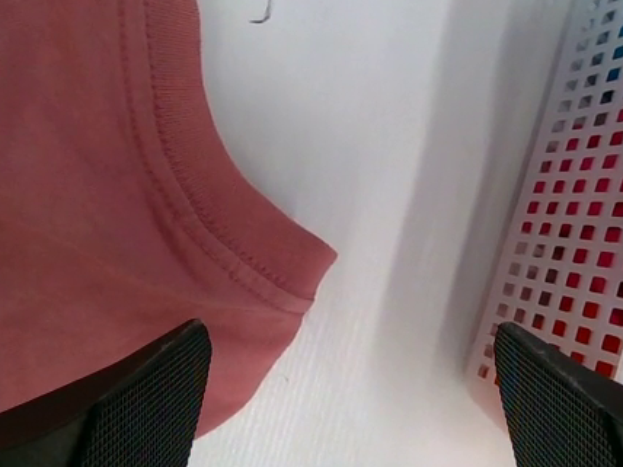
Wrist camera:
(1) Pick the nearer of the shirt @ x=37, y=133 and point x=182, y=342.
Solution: point x=182, y=342
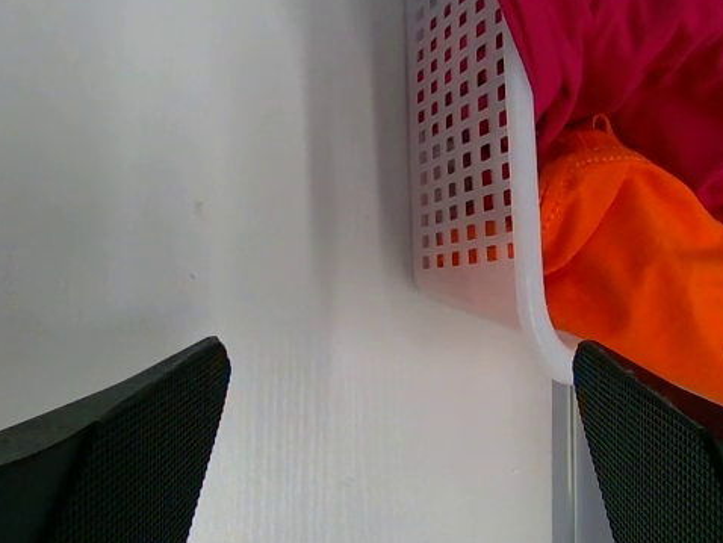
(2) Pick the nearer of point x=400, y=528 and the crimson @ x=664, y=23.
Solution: crimson @ x=664, y=23
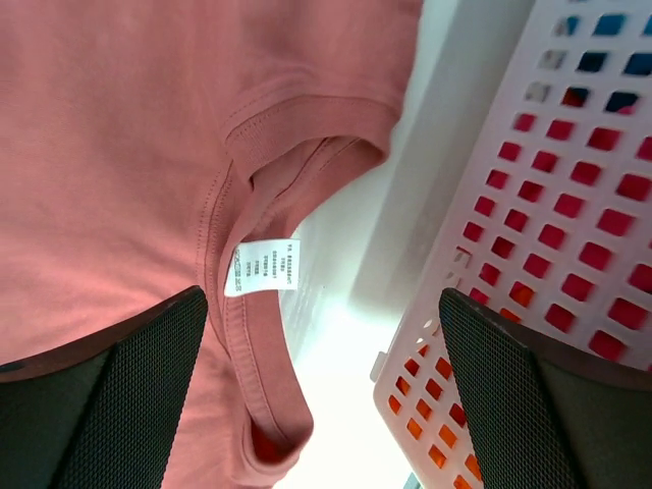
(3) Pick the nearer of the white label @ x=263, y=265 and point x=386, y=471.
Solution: white label @ x=263, y=265
